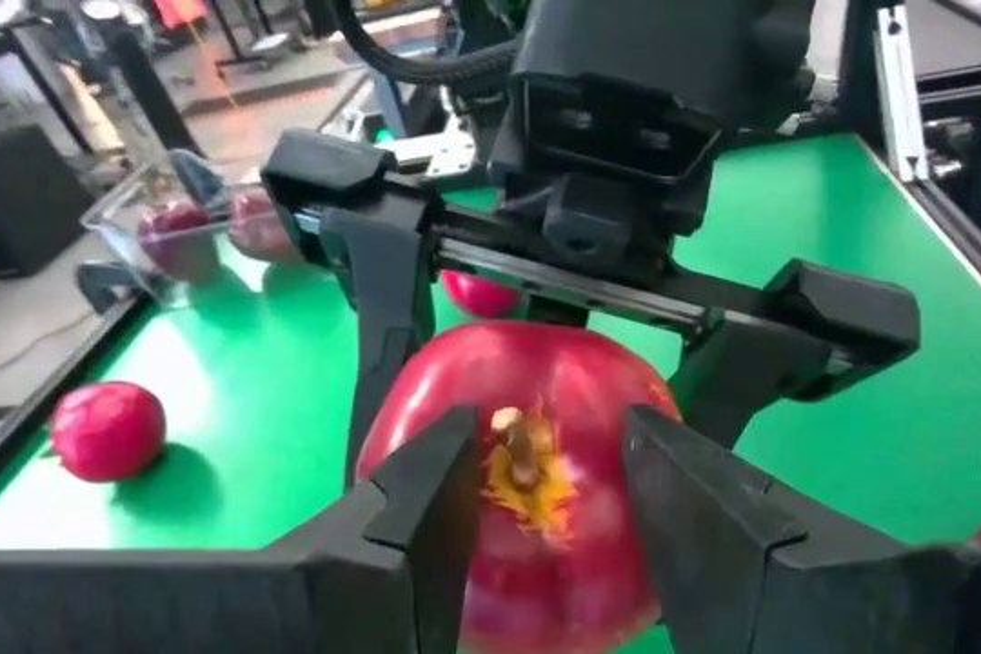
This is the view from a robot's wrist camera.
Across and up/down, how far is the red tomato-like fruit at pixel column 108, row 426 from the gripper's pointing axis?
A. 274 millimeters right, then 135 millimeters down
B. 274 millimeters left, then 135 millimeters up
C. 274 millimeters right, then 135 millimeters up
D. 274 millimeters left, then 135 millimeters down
D
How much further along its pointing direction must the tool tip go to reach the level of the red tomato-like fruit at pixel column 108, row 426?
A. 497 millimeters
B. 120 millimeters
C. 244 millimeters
C
